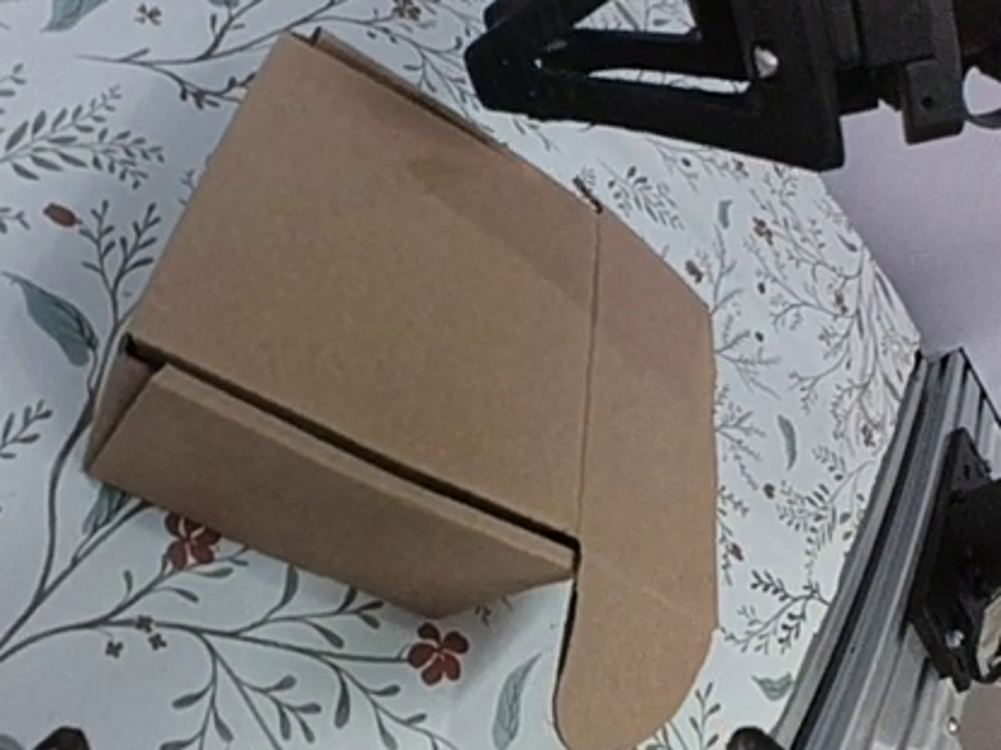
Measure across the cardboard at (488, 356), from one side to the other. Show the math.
Actual size ≈ 12.1 cm
Edge pixels: (357, 584), (579, 199)
Size in the image = sqrt((579 - 357)^2 + (584 - 199)^2) = 444 px
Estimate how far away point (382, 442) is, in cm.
15.7
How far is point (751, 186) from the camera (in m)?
0.45
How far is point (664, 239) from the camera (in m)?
0.36
